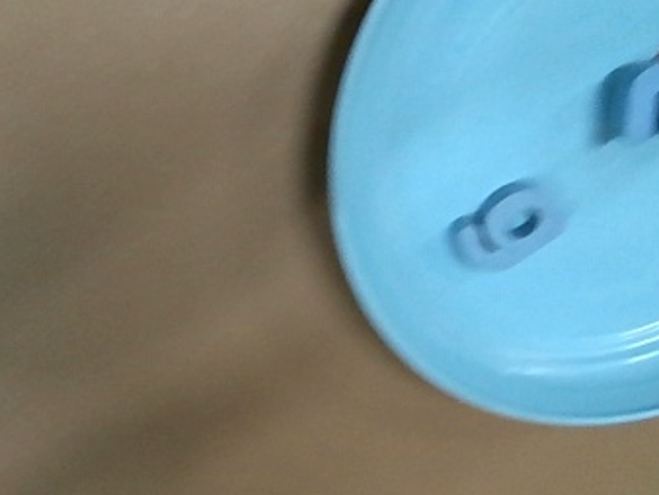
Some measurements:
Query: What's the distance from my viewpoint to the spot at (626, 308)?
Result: Around 11.1 inches.
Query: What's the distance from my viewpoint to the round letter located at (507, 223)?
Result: Around 10.1 inches.
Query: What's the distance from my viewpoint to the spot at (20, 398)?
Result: Around 10.2 inches.
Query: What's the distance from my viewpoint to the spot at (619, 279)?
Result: Around 11.0 inches.
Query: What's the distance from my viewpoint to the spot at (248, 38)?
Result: Around 9.0 inches.
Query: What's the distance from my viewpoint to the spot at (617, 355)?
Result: Around 11.2 inches.
